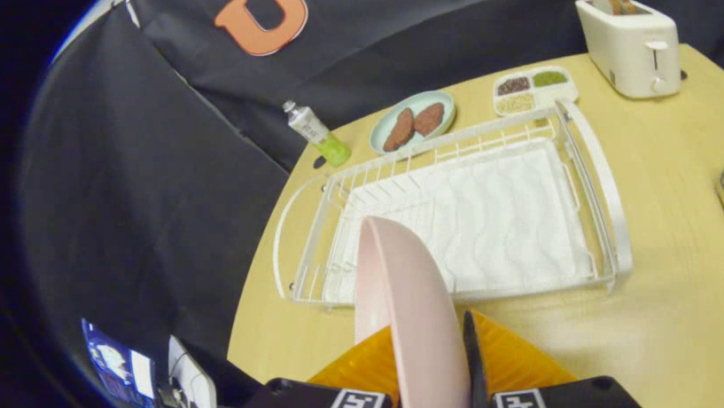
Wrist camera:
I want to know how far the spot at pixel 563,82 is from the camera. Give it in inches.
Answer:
15.6
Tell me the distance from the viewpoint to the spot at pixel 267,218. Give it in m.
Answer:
1.036
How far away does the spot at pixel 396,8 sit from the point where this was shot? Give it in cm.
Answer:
53.5
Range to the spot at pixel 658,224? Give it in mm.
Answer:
180
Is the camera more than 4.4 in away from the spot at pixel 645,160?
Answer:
yes
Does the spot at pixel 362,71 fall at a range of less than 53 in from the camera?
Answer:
yes
